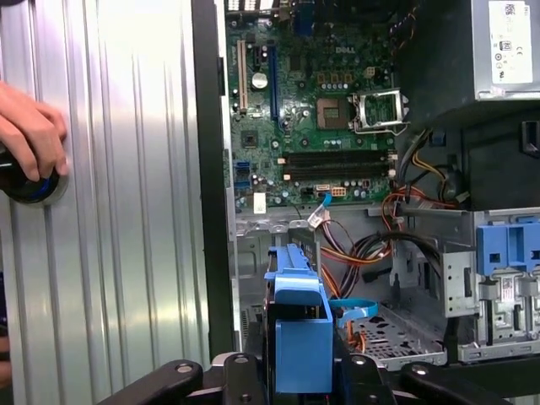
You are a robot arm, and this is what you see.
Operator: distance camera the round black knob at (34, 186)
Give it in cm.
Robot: 37.8
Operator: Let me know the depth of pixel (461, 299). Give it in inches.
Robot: 12.3
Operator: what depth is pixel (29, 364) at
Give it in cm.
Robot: 41.6
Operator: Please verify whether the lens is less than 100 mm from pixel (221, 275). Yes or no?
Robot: No
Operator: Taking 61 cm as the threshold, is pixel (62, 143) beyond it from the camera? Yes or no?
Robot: No
